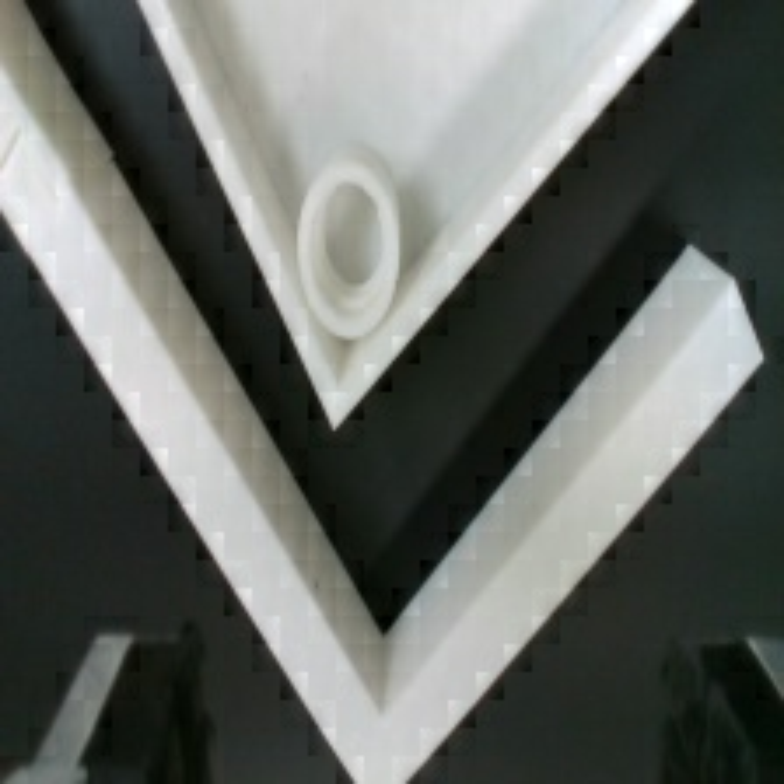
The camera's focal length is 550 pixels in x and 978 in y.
Input: How wide does the hand have to open to take the round socket?
Output: Looks like 3.2 cm.
Input: Give the 3D distance separating the round socket at pixel (351, 246) and the panel at pixel (456, 106).
Output: About 4.6 cm, straight-line.
